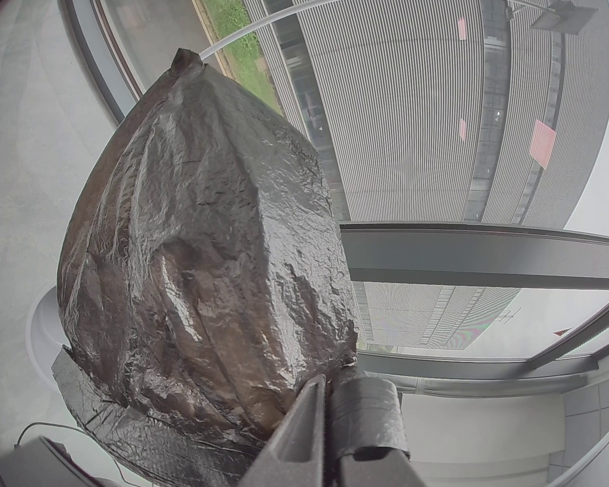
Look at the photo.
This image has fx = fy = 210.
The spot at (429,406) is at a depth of 1326 millimeters.
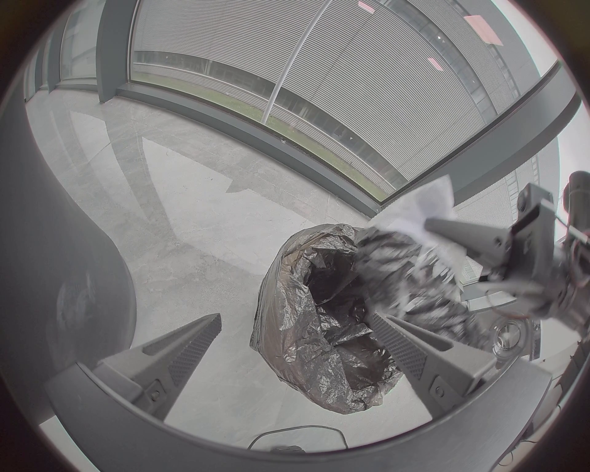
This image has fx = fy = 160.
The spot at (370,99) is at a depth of 368 millimeters.
